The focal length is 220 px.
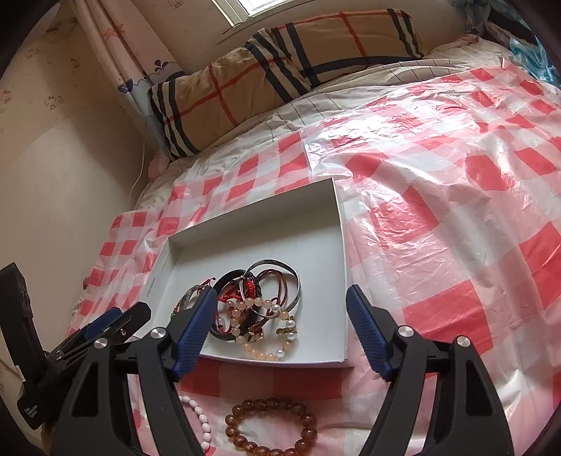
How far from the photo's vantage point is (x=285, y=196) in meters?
0.251

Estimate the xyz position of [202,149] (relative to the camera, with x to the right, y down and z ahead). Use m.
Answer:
(-0.329, -0.356, 0.803)

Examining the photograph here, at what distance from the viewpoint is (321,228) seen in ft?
0.760

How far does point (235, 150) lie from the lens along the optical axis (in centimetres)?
62.8

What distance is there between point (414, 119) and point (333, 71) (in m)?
0.500

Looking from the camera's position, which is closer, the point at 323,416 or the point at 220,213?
the point at 323,416

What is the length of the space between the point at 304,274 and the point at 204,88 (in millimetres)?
827

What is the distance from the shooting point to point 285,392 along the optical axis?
5.40 inches

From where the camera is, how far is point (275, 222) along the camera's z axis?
0.898ft

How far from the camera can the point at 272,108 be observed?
2.248ft

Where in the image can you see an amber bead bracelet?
[270,428]

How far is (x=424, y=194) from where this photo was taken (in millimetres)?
166

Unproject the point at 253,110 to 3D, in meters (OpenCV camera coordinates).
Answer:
(-0.102, -0.456, 0.690)

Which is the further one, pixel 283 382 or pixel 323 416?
pixel 283 382

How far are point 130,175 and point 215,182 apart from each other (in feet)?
2.331

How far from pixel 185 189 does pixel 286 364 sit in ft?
1.750

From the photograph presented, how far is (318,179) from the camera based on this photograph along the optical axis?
0.298 metres

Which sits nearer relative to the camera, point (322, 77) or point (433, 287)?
point (433, 287)

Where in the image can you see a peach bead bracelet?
(255, 353)
